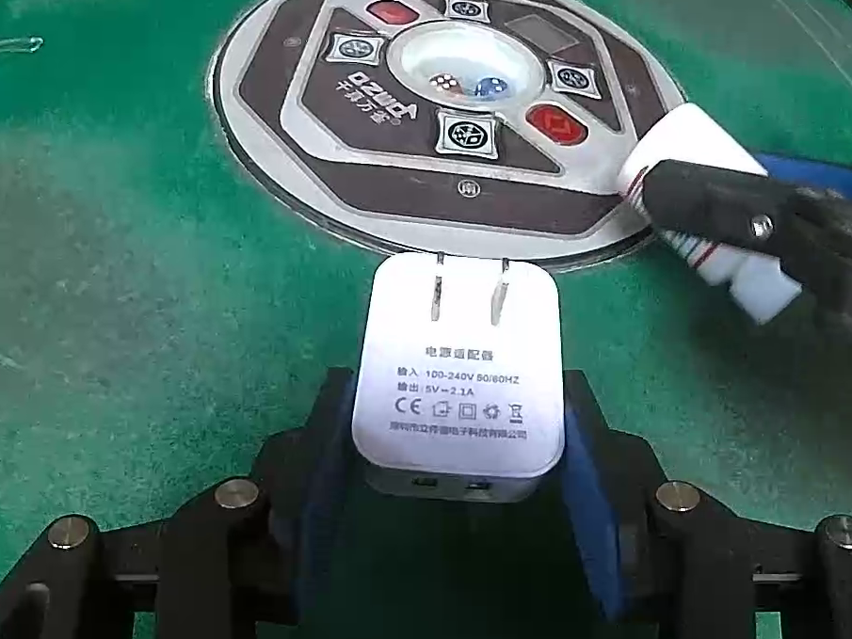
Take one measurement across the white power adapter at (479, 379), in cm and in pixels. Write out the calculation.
Actual size ≈ 3.9 cm
Opposite edges: (357, 369), (563, 386)
Size in pixels = √((563 − 357)² + (386 − 369)²) = 207 px
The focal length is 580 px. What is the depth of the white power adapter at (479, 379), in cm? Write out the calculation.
Depth = focal length × actual size ÷ size in pixels = 580 × 3.9 ÷ 207 = 10.9 cm
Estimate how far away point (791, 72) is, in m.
0.288
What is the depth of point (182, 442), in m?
0.114
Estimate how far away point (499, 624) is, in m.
0.101
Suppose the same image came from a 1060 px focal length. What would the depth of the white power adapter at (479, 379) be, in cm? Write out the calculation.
Depth = focal length × actual size ÷ size in pixels = 1060 × 3.9 ÷ 207 = 20.0 cm
